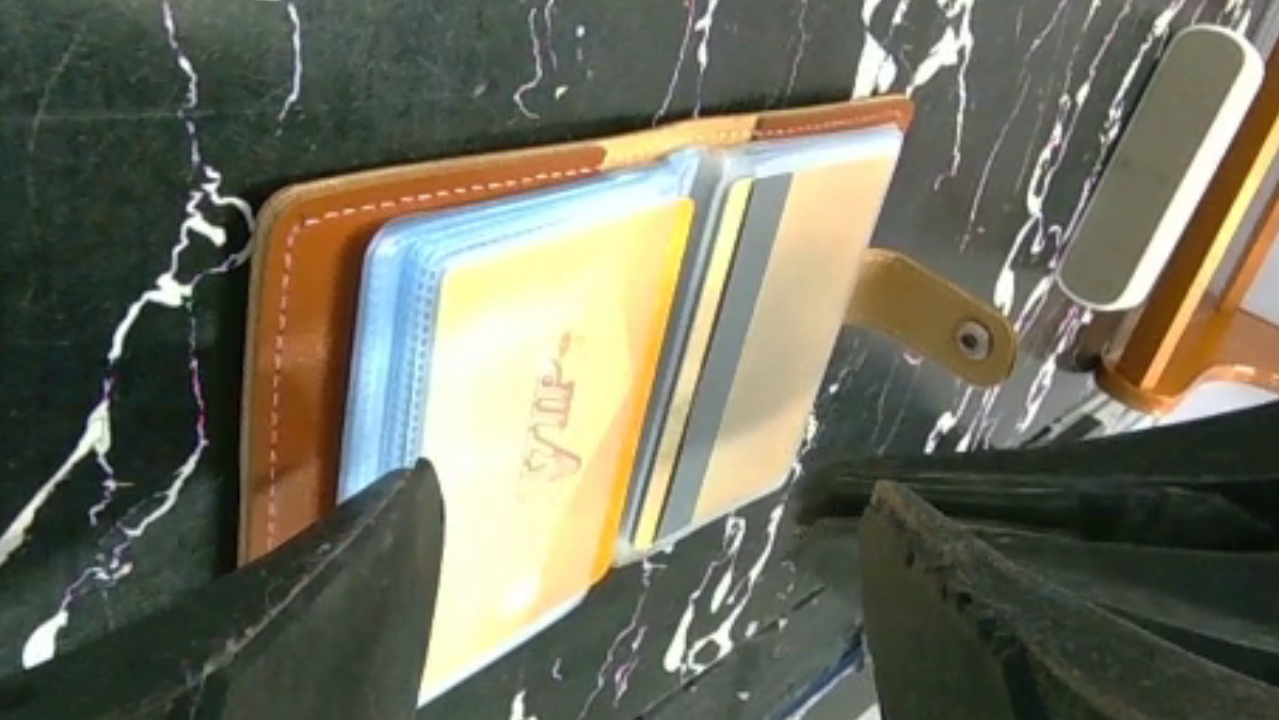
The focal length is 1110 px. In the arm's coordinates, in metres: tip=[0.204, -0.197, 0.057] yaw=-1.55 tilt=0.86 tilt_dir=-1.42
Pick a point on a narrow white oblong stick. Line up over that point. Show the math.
Narrow white oblong stick: at (1159, 165)
Where the gripper would land: (486, 373)
Gap right in the picture ≈ 0.291 m
Gap up in the picture ≈ -0.112 m (measured in the arm's xy plane; from this camera angle, the point appears above the landing spot)
Picture right, in the arm's axes = (cos(yaw), sin(yaw)) = (cos(-1.55), sin(-1.55)) = (0.021, -1.000)
Picture up, in the arm's axes = (-sin(yaw), cos(yaw)) = (1.000, 0.021)
Move = gap right × picture right + gap up × picture up = 0.291 × (0.021, -1.000) + (-0.112) × (1.000, 0.021) = (-0.106, -0.293) m
New position = tip + move = (0.204, -0.197) + (-0.106, -0.293) = (0.098, -0.490) m
Distance to move = √((-0.106)² + (-0.293)²) = 0.312 m
Lined up already (within 0.02 m)? 0.312 ≥ 0.02, so no
